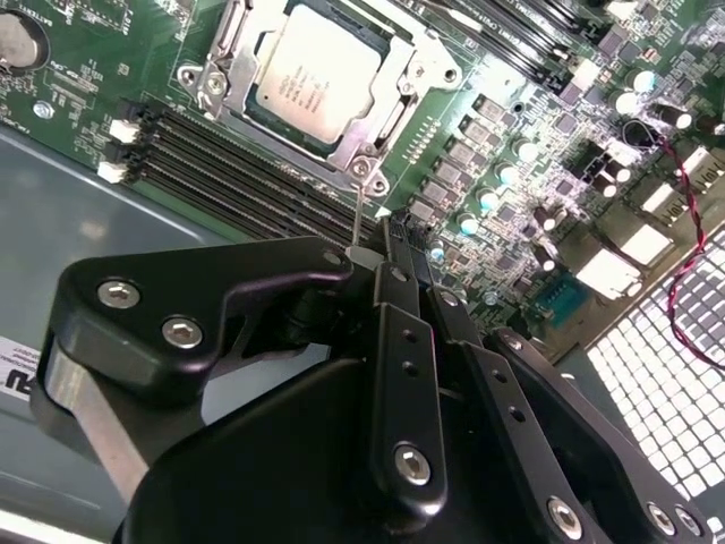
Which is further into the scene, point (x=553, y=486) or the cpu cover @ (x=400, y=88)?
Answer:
The cpu cover @ (x=400, y=88) is deeper.
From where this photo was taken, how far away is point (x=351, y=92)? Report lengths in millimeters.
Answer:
That's 182 millimeters.
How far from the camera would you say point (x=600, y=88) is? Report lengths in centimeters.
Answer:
It's about 18 centimeters away.
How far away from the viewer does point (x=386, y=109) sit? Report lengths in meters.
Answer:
Close to 0.19 meters.
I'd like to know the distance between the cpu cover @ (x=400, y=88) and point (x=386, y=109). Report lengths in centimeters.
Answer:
1 centimeter
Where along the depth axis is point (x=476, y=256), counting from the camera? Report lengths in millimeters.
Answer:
It's about 225 millimeters away.
